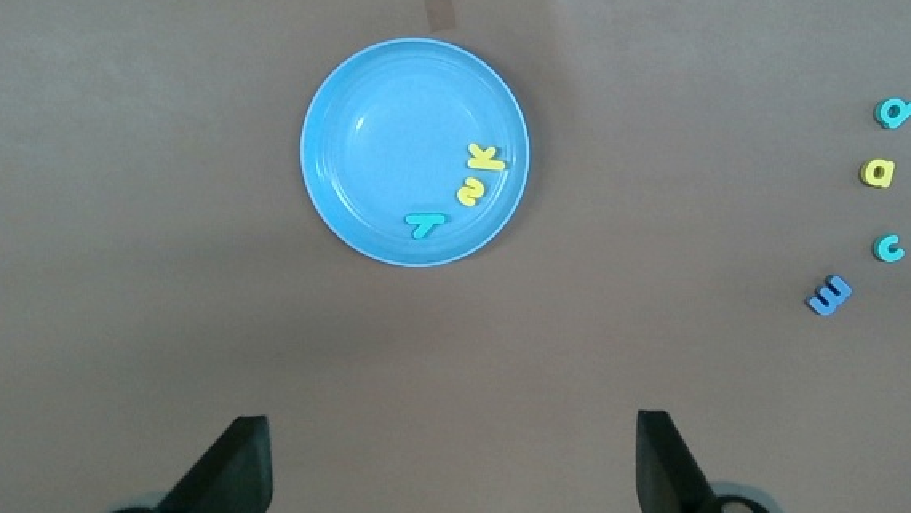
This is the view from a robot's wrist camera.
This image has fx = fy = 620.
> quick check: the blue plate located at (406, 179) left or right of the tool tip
Left
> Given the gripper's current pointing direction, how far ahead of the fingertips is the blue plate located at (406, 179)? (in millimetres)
398 millimetres
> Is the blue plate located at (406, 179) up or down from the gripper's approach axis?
Up
